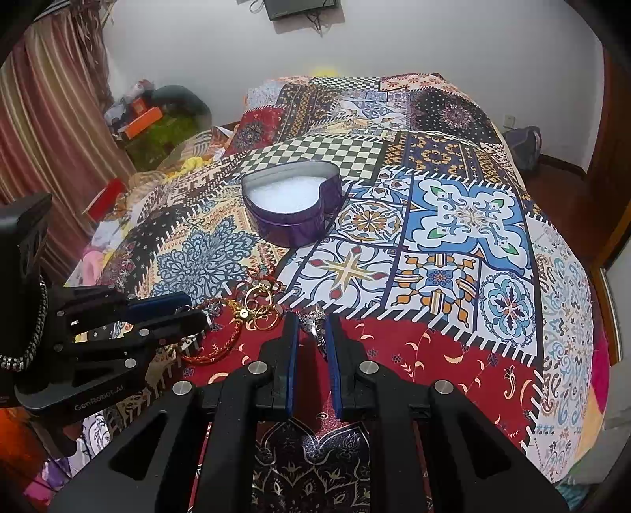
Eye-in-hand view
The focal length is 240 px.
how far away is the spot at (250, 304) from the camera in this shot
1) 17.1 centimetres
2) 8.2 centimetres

1

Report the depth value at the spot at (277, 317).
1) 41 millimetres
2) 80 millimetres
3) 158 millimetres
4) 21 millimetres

3

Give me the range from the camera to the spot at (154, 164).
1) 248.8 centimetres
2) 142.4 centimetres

2

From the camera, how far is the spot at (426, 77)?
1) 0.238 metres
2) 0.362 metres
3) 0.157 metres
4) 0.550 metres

4

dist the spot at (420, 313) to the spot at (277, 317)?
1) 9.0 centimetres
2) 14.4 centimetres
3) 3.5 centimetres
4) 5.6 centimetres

1

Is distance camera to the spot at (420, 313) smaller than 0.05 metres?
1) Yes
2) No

2

